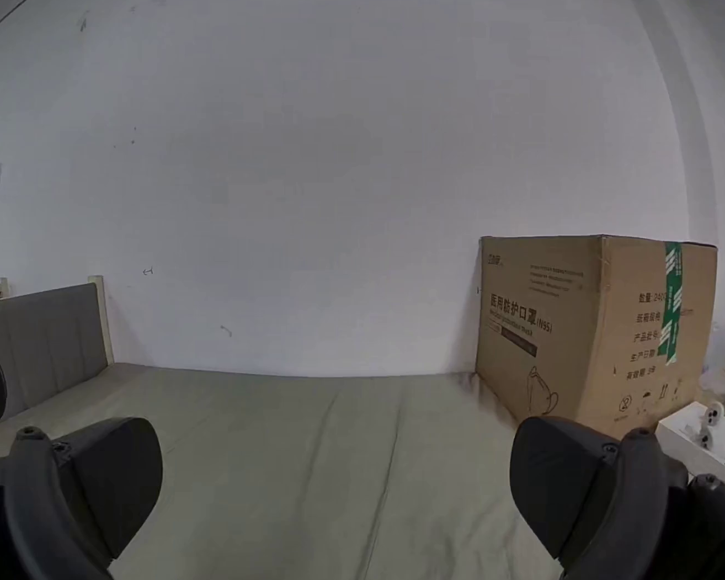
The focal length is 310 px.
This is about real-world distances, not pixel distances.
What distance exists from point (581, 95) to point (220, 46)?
61.19 inches

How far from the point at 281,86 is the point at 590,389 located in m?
1.303

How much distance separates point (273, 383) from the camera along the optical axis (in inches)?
40.35

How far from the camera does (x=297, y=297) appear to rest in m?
1.083

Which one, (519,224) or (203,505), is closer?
(203,505)

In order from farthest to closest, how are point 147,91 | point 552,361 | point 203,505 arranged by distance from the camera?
point 147,91
point 552,361
point 203,505

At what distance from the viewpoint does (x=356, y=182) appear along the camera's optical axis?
3.401 feet

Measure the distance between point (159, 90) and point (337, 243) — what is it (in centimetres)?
100.9

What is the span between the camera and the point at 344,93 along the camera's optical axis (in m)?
0.985

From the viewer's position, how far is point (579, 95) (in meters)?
0.985

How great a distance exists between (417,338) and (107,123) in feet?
5.283

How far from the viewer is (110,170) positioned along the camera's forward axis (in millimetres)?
972

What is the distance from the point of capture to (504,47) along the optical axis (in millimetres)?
958

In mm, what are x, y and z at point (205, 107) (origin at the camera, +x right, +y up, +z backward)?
(-593, 700, -964)

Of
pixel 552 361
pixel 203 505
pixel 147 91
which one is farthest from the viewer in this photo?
pixel 147 91

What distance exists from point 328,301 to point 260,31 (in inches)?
44.25

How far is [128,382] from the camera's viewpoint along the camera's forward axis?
0.908 m

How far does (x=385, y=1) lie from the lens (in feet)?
3.017

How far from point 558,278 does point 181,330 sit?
124.9 centimetres

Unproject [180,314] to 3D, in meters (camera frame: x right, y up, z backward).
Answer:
(-0.700, -0.103, -1.075)

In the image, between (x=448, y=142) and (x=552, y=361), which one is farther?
(x=448, y=142)

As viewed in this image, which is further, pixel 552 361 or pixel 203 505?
pixel 552 361

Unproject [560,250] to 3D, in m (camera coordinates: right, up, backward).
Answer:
(0.448, 0.083, -0.618)
